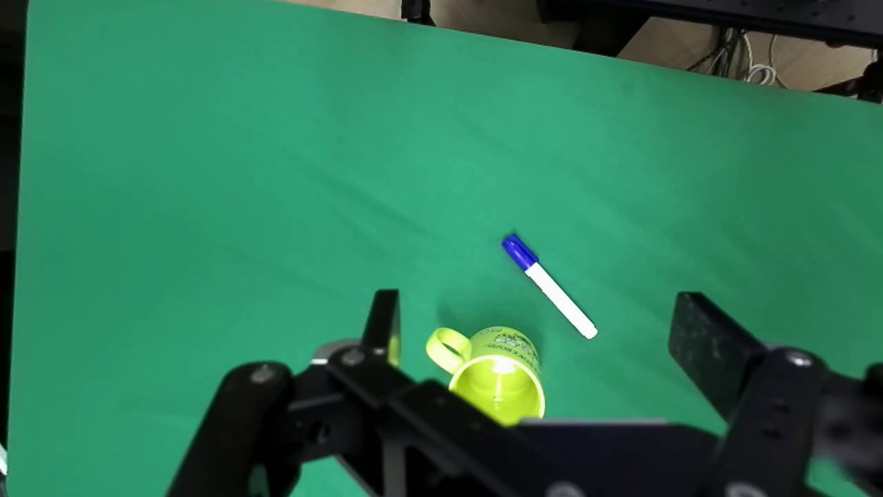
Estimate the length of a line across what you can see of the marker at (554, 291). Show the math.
Actual span ≈ 13.3 cm
Edges: (506, 237), (594, 335)
Span in pixels = √((594 − 506)² + (335 − 237)²) = 132 px
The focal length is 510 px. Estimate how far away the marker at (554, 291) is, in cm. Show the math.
Distance = focal length × actual span / span in pixels = 510 × 13.3 / 132 = 51.4 cm
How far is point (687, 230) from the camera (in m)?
0.490
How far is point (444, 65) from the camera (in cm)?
50.2
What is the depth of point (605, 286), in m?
0.510
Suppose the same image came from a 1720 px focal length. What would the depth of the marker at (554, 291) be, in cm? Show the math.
Distance = focal length × actual span / span in pixels = 1720 × 13.3 / 132 = 173.3 cm
